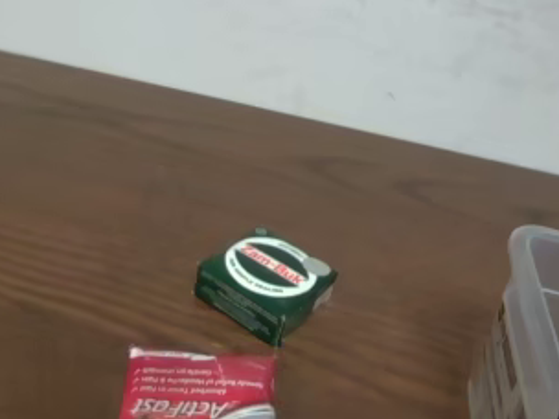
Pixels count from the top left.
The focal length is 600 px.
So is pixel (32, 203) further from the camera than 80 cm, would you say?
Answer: no
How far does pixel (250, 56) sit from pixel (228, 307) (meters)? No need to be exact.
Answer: around 0.33 m
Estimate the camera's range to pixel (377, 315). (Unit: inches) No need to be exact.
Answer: around 15 in
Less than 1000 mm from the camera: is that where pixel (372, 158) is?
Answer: yes
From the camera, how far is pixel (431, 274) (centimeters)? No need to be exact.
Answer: around 43 cm
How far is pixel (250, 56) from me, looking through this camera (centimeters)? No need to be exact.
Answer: around 60 cm
